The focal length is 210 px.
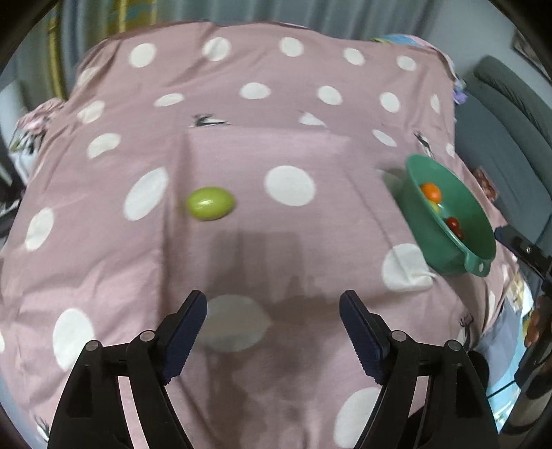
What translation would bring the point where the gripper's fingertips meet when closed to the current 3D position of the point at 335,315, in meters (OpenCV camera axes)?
(0.051, 0.031, 0.031)

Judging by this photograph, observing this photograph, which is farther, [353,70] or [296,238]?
[353,70]

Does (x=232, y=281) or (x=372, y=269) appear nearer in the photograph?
(x=232, y=281)

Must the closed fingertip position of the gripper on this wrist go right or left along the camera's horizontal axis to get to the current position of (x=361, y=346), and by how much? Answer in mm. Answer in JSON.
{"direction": "right", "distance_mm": 39}

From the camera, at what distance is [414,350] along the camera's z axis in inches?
2.32

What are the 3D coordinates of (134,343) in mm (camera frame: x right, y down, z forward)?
(-54, 42, 62)

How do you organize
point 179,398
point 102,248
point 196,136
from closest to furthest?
point 179,398, point 102,248, point 196,136

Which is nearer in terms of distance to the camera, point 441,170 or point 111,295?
point 111,295

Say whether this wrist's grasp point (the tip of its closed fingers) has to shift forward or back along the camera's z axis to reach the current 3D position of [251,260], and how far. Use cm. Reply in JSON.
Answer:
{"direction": "forward", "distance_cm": 8.0}

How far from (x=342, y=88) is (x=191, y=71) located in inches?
15.78

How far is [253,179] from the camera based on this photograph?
269 mm

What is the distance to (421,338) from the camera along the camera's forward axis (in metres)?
0.168

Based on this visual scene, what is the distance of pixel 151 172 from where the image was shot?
0.726ft

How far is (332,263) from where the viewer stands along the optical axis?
22.2cm

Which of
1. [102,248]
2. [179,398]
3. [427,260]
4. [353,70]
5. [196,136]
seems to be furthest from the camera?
[353,70]

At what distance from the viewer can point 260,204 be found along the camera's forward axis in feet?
0.823

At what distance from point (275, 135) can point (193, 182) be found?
0.474ft

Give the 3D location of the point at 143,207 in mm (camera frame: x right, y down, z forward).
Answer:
(-143, -31, 200)

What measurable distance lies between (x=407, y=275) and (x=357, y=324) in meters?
0.163

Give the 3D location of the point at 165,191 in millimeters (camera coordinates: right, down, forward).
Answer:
(-115, -47, 200)

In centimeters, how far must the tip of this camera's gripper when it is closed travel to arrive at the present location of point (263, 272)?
7.6

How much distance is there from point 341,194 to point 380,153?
197 millimetres

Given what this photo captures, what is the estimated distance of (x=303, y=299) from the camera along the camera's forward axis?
0.196m

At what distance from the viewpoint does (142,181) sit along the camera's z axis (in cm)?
22.1

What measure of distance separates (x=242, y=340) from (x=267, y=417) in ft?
0.228

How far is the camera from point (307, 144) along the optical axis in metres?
0.308

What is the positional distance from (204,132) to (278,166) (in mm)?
121
